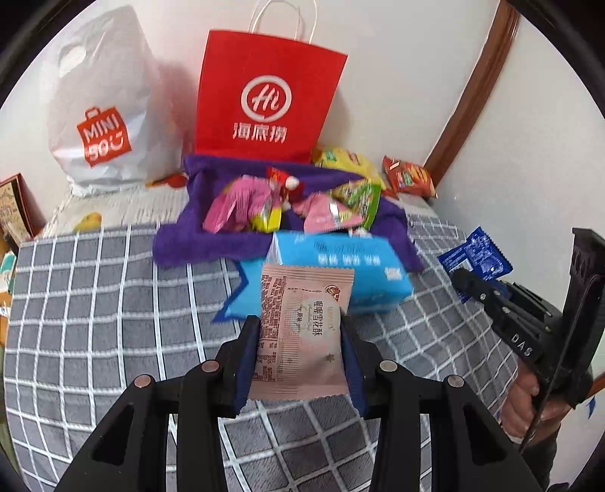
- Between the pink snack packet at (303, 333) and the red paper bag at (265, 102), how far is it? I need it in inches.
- 14.7 inches
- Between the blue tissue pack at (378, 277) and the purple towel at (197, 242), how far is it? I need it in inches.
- 8.0 inches
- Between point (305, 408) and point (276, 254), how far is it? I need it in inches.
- 6.1 inches
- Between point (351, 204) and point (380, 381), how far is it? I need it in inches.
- 11.1 inches
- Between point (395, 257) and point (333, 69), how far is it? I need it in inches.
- 12.7 inches
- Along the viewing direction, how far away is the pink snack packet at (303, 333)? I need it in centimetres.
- 10.7 centimetres
